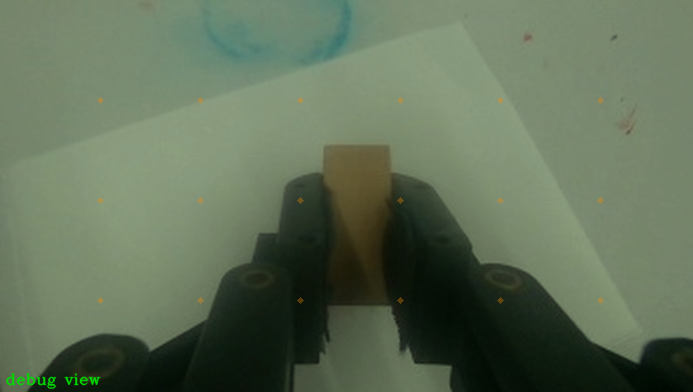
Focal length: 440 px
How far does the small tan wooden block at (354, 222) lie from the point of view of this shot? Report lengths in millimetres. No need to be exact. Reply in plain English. About 97mm from the camera.
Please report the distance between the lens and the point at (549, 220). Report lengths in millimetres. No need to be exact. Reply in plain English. Maybe 132mm.
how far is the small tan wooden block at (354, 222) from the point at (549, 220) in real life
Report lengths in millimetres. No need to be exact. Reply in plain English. It's about 68mm.
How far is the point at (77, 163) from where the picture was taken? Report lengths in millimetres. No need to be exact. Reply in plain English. 118mm, roughly.
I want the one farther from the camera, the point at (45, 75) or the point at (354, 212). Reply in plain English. the point at (45, 75)
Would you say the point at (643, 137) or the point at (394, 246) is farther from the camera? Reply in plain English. The point at (643, 137) lies farther out.
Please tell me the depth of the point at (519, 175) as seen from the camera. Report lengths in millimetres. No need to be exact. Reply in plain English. About 135mm from the camera.
